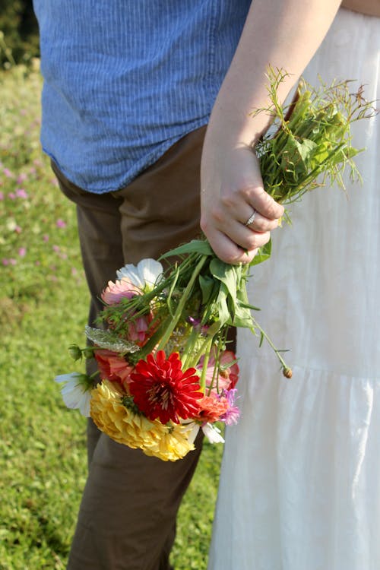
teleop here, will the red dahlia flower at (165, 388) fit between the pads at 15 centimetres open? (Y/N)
Y.

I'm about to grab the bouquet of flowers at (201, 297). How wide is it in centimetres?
19.3

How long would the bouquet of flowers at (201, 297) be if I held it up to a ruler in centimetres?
44.7

